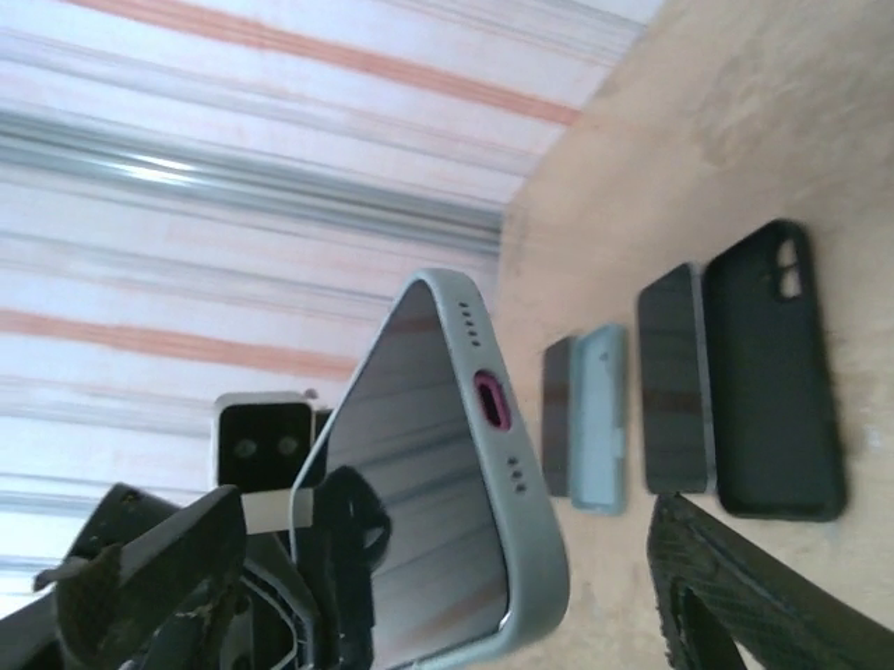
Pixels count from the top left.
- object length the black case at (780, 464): 15.3 centimetres.
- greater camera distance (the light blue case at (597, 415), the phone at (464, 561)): The light blue case.
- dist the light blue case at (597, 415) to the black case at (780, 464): 19.0 centimetres.
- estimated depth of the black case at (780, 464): 26.8 centimetres.
